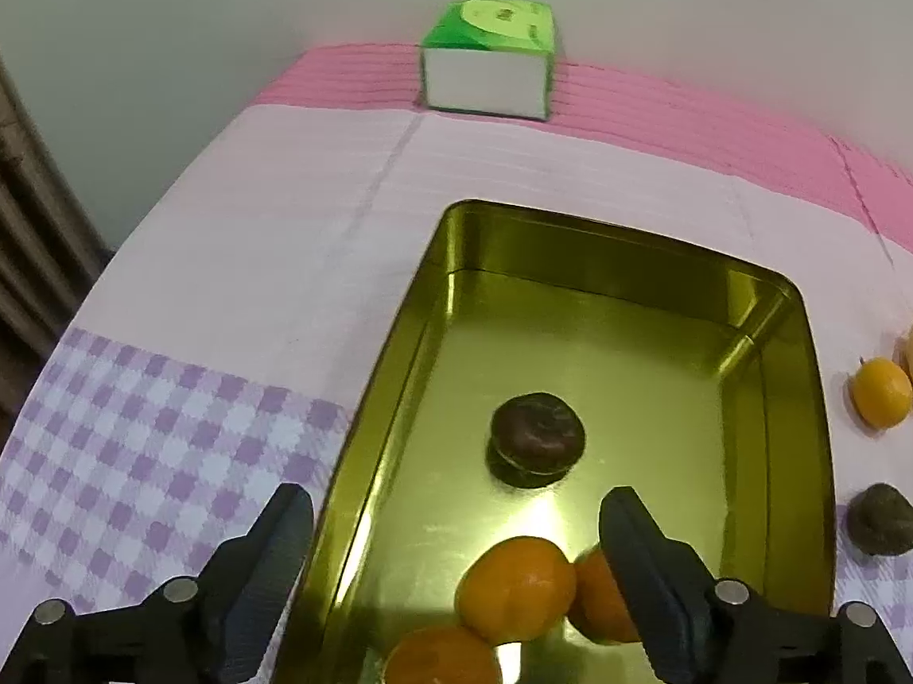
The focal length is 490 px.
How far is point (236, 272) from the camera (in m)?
0.26
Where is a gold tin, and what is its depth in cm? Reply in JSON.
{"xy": [679, 349], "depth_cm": 22.7}
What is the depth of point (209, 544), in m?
0.18
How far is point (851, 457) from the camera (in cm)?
19.2
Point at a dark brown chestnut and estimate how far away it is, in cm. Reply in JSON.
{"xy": [538, 432], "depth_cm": 17.7}
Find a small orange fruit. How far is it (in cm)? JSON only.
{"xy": [440, 676], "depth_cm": 12.7}
